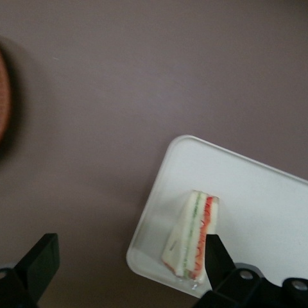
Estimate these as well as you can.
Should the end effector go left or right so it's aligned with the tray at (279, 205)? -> Right
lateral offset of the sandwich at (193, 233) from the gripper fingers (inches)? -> Right by 3.0in
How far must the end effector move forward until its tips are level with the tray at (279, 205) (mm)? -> Approx. 255mm
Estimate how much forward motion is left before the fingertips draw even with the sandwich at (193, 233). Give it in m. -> Approx. 0.201m
